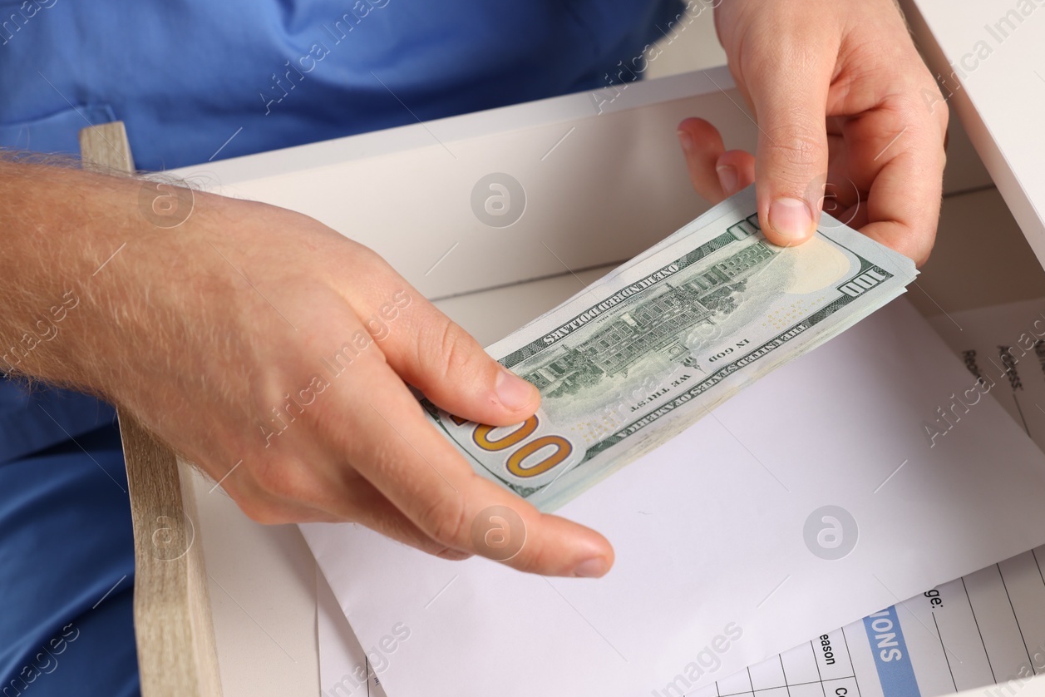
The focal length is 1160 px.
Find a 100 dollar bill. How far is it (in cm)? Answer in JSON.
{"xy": [672, 343], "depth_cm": 35.9}
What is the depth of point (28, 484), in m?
0.415
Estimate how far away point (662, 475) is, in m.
0.383
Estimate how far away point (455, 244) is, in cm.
42.7
